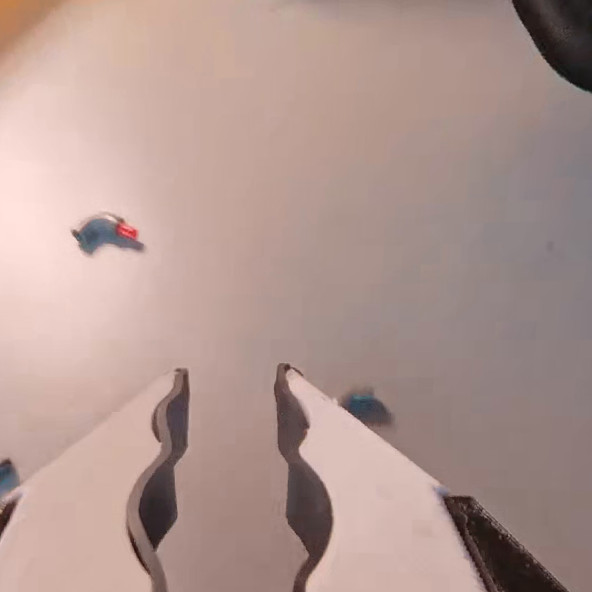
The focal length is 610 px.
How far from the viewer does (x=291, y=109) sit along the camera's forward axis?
303 mm

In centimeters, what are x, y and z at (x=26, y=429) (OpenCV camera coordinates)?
(-9.3, 4.6, 19.7)

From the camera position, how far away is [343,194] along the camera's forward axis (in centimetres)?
26.9

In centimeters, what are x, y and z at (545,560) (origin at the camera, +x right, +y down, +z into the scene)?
(7.3, 7.8, 17.1)

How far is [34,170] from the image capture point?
279mm

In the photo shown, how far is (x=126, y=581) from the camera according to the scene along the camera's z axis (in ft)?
0.237

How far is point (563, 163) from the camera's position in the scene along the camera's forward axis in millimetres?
279

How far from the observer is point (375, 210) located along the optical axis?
0.263 m

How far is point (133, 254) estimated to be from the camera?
0.814 ft

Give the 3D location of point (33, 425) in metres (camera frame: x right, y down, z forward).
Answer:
(-0.091, 0.045, 0.198)

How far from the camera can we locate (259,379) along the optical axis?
21.1cm

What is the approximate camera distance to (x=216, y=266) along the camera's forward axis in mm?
244
